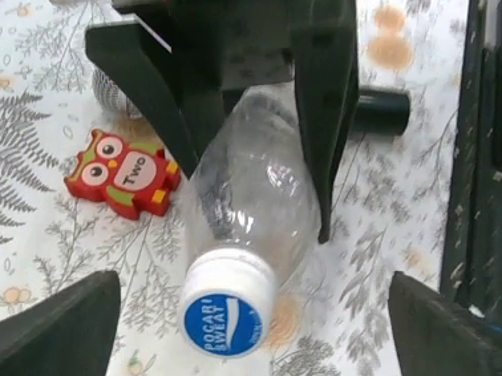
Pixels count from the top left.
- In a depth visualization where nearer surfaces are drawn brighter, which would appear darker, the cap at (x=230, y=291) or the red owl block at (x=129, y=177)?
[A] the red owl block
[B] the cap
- A
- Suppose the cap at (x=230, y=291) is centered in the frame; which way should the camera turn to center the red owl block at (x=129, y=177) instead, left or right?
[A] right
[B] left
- B
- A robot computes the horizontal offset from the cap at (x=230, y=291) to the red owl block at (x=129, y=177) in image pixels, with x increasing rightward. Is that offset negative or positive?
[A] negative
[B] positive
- A
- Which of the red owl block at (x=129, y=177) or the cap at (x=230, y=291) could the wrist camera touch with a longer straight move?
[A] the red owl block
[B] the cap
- A
